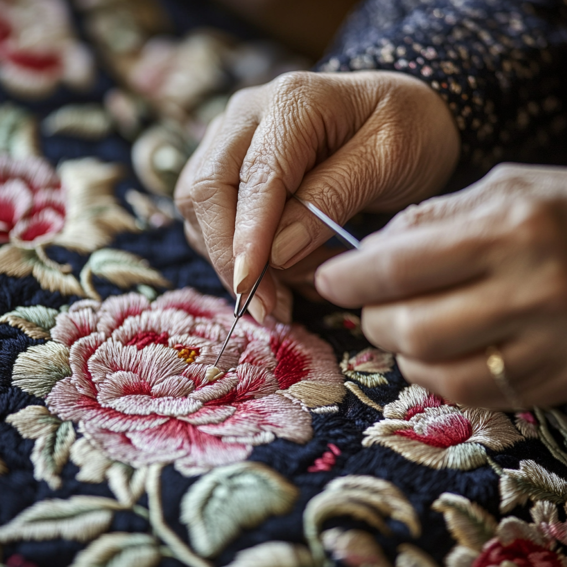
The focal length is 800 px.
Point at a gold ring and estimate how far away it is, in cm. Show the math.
Location: (501, 376)
Opposite edges: (488, 347), (516, 408)
Size in the image = √((516 - 488)² + (408 - 347)²) = 67 px
Actual size ≈ 1.9 cm
Distance from the camera = focal length · actual size / size in the image = 800 · 1.9 / 67 = 22.7 cm
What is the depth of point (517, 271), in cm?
21.4
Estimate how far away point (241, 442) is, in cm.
24.5
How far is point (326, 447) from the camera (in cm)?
24.5
